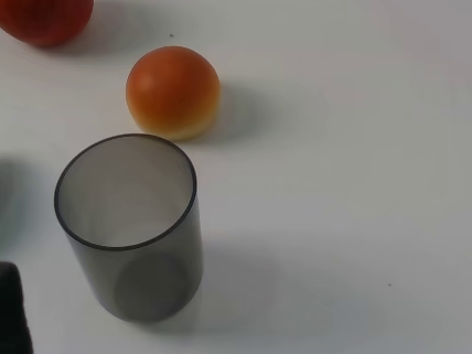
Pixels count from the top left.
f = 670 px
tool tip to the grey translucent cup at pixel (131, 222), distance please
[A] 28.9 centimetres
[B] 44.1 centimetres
[A] 28.9 centimetres
